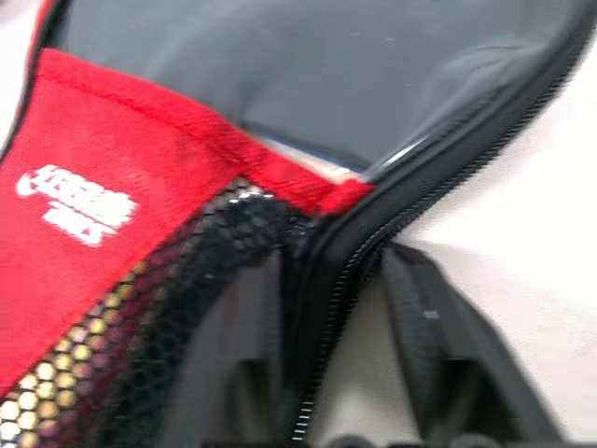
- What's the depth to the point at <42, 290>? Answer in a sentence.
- The scene depth at the point at <42, 290> is 10.2 cm.
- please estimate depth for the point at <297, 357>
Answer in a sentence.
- The point at <297, 357> is at a depth of 9.0 cm.
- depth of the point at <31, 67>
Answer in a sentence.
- The point at <31, 67> lies at roughly 13.3 cm from the camera.
